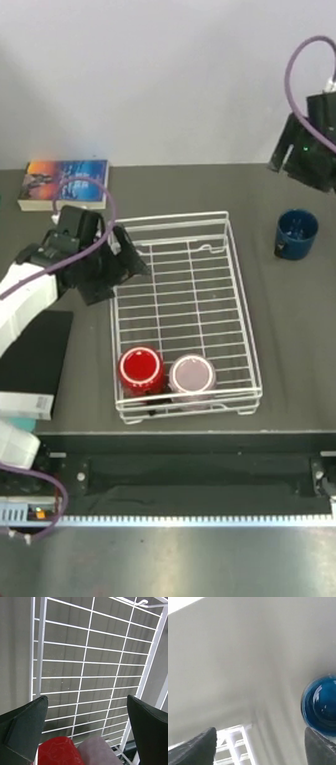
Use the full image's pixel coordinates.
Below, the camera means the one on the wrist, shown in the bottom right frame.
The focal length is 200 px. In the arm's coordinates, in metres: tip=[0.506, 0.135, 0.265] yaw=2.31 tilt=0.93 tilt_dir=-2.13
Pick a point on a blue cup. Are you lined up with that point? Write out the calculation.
Blue cup: pixel (335, 705)
Where the gripper would land if it went straight down: (306, 715)
Gap right in the image ≈ 0.052 m
Gap up in the image ≈ 0.020 m
Image right, in the arm's axes = (cos(yaw), sin(yaw)) = (cos(2.31), sin(2.31)) = (-0.674, 0.739)
Image up, in the arm's axes = (-sin(yaw), cos(yaw)) = (-0.739, -0.674)
Move = gap right · image right + gap up · image up = 0.052 · (-0.674, 0.739) + 0.020 · (-0.739, -0.674) = (-0.050, 0.025) m
Target = tip + move = (0.506, 0.135) + (-0.050, 0.025) = (0.456, 0.160) m
Distance to move = √((-0.050)² + 0.025²) = 0.056 m
Lined up (within 0.02 m)? 0.056 ≥ 0.02, so no
